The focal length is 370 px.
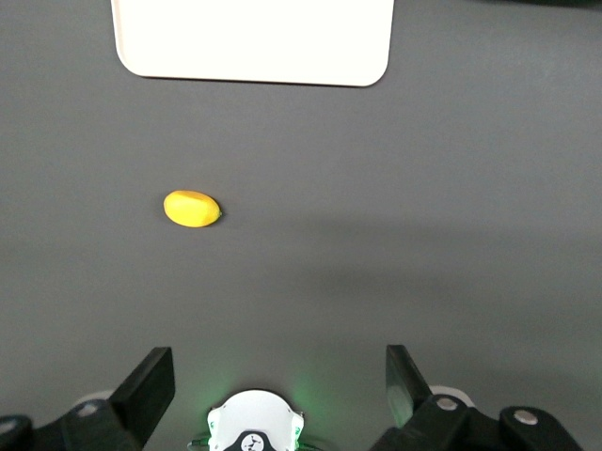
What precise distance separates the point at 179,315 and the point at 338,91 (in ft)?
1.489

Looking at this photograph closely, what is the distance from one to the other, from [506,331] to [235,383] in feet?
1.621

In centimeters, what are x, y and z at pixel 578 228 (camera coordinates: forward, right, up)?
(59.6, 45.1, 0.3)

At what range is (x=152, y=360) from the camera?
133mm

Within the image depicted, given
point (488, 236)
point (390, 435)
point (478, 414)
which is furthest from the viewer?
point (488, 236)

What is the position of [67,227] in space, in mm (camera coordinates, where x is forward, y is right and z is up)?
(583, -380, 4)

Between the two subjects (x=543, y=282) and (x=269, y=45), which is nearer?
(x=269, y=45)

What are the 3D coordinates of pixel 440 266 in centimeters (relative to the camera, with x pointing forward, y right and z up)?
(61.1, 23.0, -6.0)

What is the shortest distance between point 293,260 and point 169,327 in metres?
0.256

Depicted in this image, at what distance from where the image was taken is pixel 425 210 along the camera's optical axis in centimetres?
58.2

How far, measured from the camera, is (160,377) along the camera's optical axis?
5.33 inches

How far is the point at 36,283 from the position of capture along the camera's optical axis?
2.007 feet

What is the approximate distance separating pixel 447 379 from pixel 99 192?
0.679 m

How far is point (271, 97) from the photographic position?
1.721 ft

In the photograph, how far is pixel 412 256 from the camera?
60.5cm

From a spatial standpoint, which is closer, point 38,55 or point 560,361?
point 38,55

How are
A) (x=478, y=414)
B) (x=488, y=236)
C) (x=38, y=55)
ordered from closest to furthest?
(x=478, y=414) → (x=38, y=55) → (x=488, y=236)

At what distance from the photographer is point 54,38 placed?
0.496 meters

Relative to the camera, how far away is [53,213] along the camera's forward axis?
575 millimetres

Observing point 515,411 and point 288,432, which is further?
point 288,432

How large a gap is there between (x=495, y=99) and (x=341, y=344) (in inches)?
18.38

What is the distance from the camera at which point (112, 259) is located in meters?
0.602

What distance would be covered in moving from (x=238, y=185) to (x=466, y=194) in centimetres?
35.8
